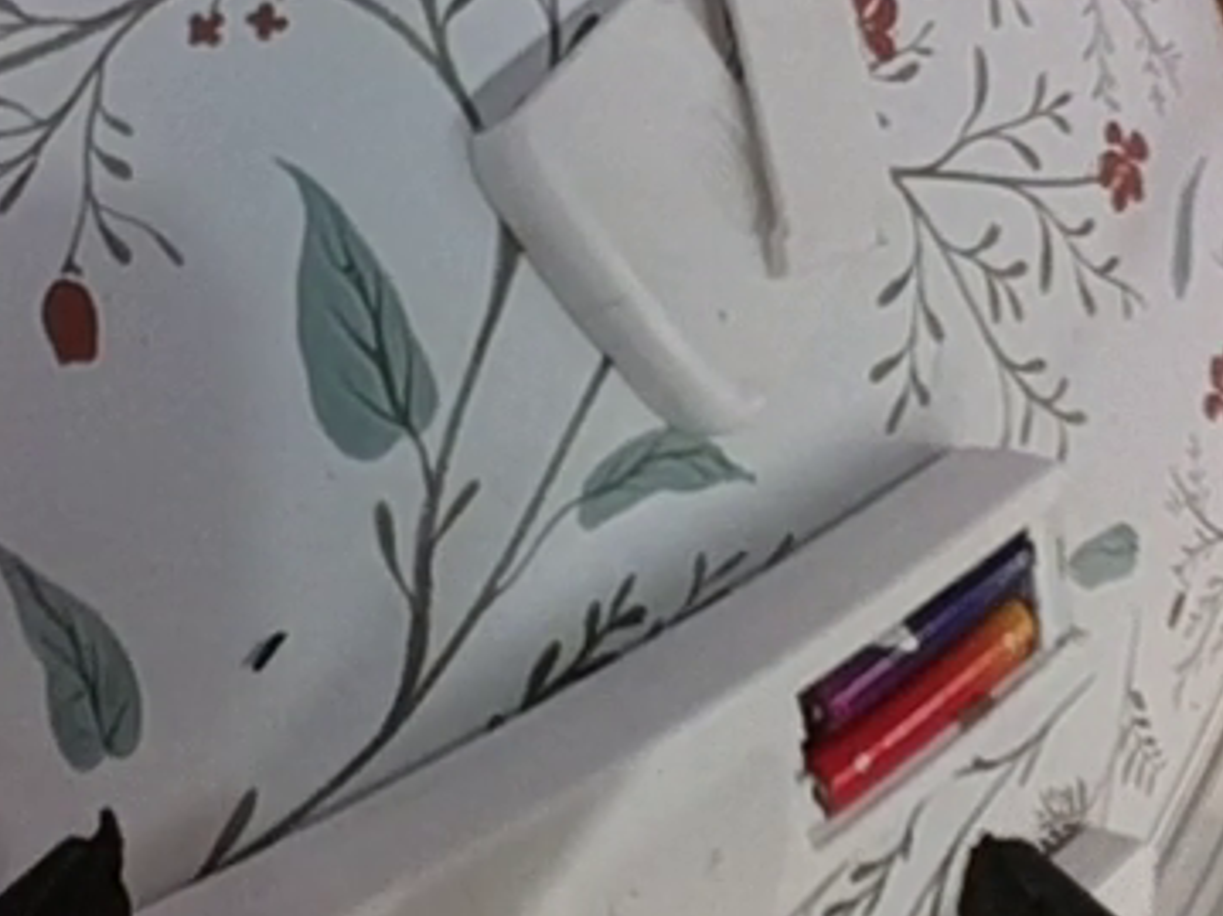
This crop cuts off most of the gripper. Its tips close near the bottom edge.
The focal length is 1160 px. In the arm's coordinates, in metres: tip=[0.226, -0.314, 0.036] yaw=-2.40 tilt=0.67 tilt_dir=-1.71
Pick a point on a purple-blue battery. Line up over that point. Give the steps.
Purple-blue battery: at (856, 689)
Spot straight below the gripper: (454, 834)
Gap right in the image ≈ 0.056 m
Gap up in the image ≈ 0.005 m
Image right, in the arm's axes = (cos(yaw), sin(yaw)) = (cos(-2.40), sin(-2.40)) = (-0.737, -0.675)
Image up, in the arm's axes = (-sin(yaw), cos(yaw)) = (0.675, -0.737)
Move = gap right * image right + gap up * image up = 0.056 * (-0.737, -0.675) + 0.005 * (0.675, -0.737) = (-0.038, -0.041) m
Goal = tip + move = (0.226, -0.314) + (-0.038, -0.041) = (0.188, -0.355) m
Distance to move = sqrt((-0.038)^2 + (-0.041)^2) = 0.056 m
Lined up before the move (within 0.02 m)? 0.056 >= 0.02, so no
